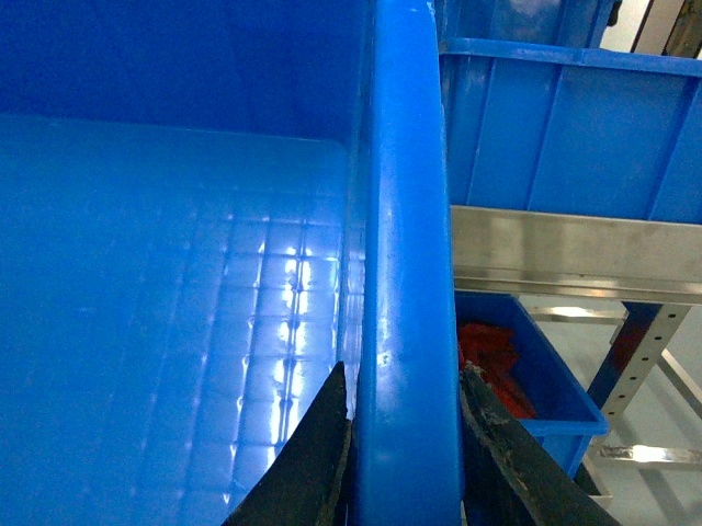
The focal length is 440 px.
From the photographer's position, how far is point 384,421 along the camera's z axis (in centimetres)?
7.3

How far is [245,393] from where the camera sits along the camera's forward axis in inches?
8.71

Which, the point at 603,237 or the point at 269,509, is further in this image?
the point at 603,237

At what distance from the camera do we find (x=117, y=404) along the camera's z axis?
21.7 cm

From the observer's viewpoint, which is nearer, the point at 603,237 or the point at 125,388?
the point at 125,388

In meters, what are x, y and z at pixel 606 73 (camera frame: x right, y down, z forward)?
(0.225, -0.181, 0.397)

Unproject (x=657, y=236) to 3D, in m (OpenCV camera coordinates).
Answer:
(0.331, -0.040, 0.484)

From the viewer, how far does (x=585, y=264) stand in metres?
0.49

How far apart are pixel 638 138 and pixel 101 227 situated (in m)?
0.47

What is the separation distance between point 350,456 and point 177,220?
0.730 feet

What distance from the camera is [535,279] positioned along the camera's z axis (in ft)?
1.65

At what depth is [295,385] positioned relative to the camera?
0.729ft

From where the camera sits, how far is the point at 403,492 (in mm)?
68

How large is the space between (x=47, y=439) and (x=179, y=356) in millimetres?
69

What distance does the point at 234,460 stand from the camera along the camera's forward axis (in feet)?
0.68

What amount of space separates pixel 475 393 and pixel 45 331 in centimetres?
24.0

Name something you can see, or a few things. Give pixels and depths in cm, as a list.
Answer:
- similar rail [570,255]: 48.9 cm

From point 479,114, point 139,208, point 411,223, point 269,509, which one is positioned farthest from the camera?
point 479,114
